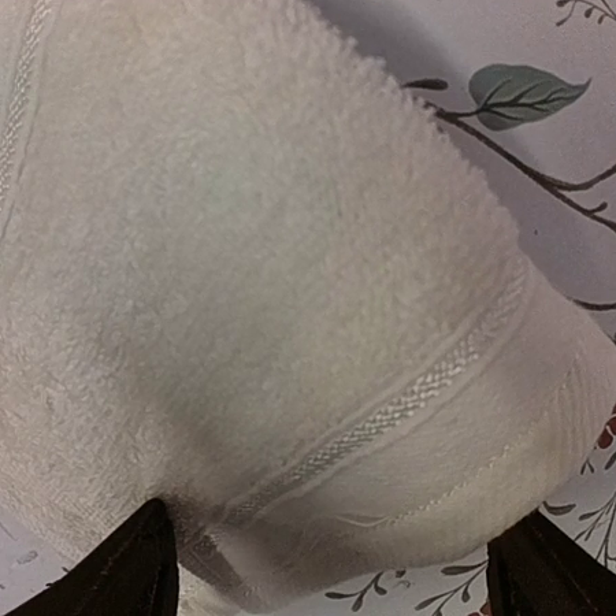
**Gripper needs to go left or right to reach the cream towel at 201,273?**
left

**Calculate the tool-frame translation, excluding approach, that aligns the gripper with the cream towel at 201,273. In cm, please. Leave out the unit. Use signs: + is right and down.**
[-2.3, -5.5]

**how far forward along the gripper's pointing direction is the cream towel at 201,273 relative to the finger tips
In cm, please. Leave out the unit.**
1.2

